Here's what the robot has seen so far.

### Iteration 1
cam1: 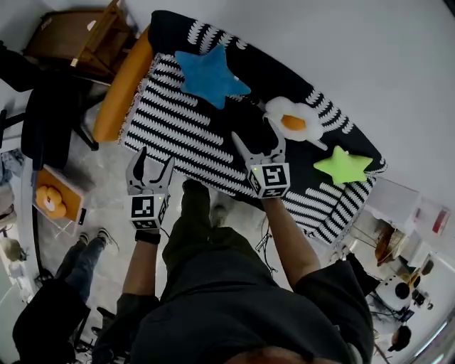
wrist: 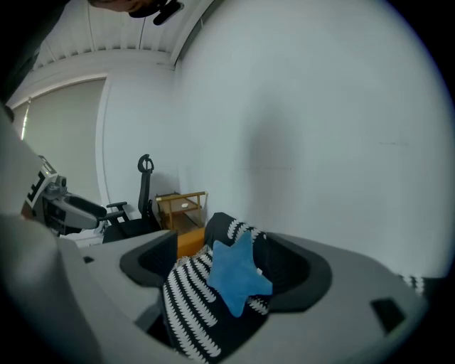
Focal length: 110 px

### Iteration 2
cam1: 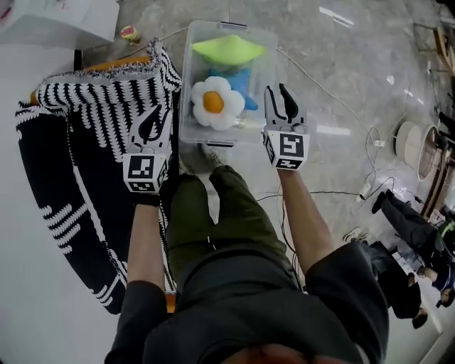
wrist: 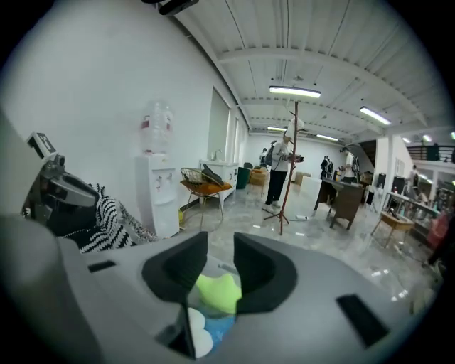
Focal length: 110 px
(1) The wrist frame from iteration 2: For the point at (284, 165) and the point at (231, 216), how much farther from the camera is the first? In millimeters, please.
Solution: 242
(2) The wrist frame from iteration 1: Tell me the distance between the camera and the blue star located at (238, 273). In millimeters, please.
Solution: 324
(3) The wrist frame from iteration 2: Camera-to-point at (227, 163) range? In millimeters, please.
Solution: 1786
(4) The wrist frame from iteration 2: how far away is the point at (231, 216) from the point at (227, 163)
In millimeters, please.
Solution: 867
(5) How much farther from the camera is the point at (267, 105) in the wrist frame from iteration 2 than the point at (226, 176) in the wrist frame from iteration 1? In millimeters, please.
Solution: 2477
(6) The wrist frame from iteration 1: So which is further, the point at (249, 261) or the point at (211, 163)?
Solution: point at (211, 163)
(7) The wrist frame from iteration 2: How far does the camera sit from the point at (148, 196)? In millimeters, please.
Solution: 811
